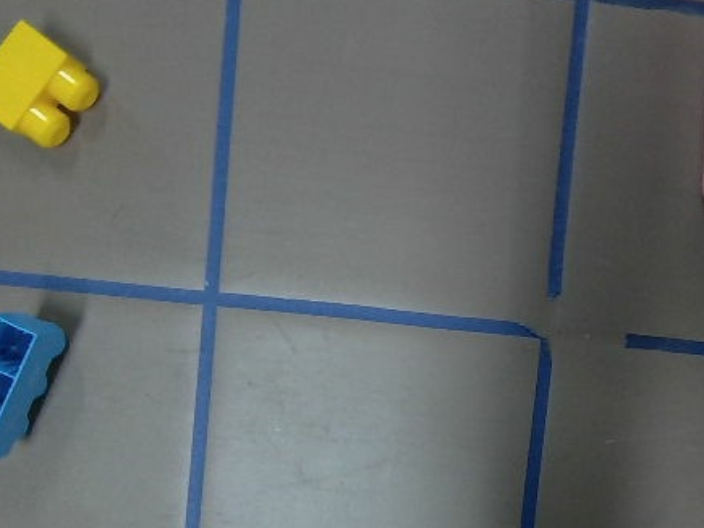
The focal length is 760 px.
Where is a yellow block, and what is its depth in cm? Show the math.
Location: (31, 76)
Opposite edges: (5, 127), (64, 50)
Apparent span = √((64 - 5)² + (127 - 50)²) = 97 px
True span ≈ 6.4 cm
Distance from the camera = focal length · true span / apparent span = 760 · 6.4 / 97 = 50.1 cm
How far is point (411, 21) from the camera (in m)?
0.516
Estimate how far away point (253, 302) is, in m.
0.533
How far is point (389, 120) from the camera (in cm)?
52.3
